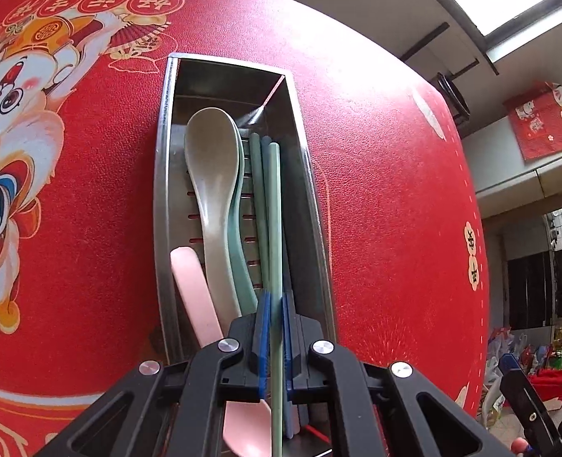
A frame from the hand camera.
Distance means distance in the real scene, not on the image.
the spot at pixel (362,162) distance from the spot at pixel (256,388) = 235 mm
the spot at pixel (301,199) depth estimate = 163 mm
camera-to-spot at pixel (375,28) distance = 888 mm
the spot at pixel (256,388) camera depth = 64 mm
depth reading for the spot at pixel (197,217) = 161 mm
3D distance between the spot at pixel (197,217) and the spot at pixel (299,260) = 72 mm
